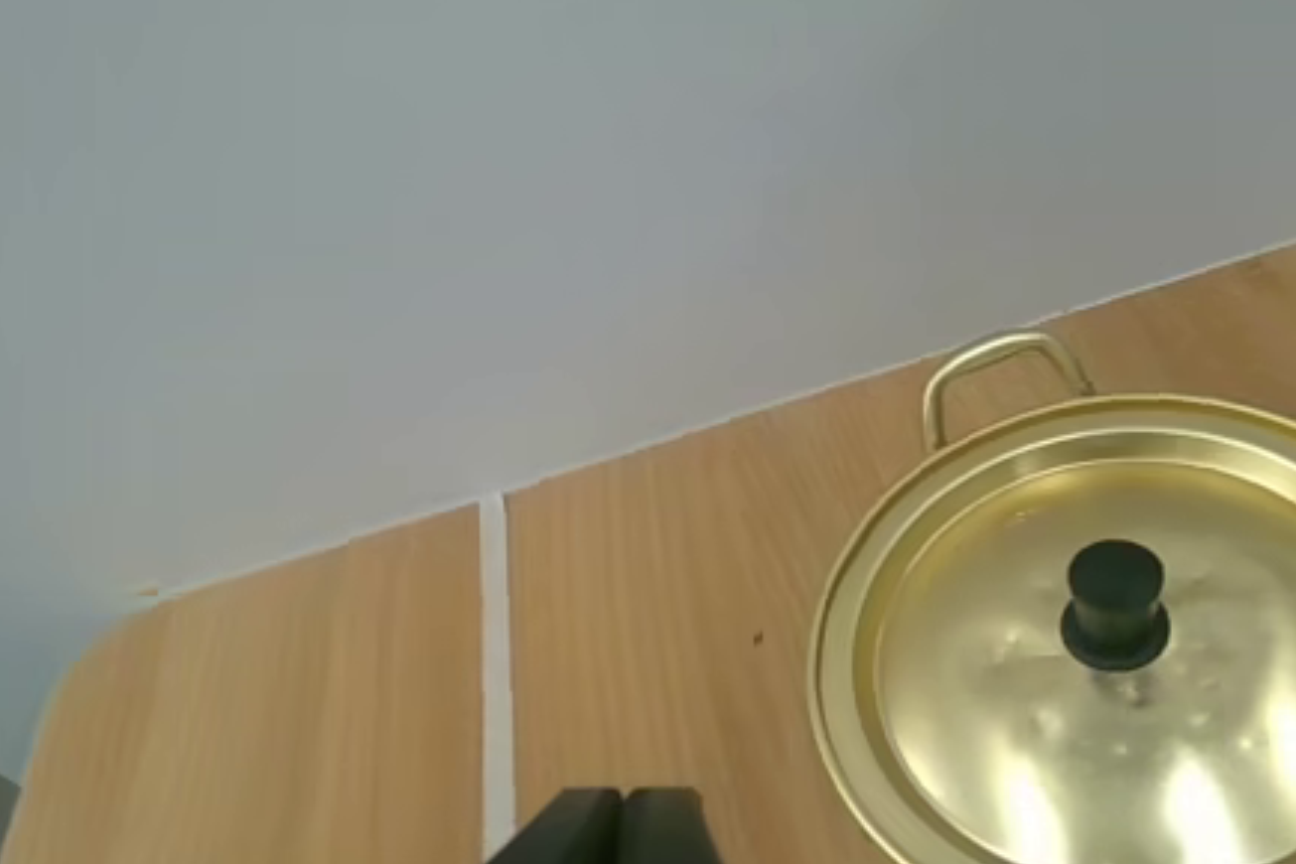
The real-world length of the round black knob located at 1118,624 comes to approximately 3.3 centimetres.
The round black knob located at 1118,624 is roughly 2.1 centimetres across.
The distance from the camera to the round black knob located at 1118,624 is 28.5 centimetres.
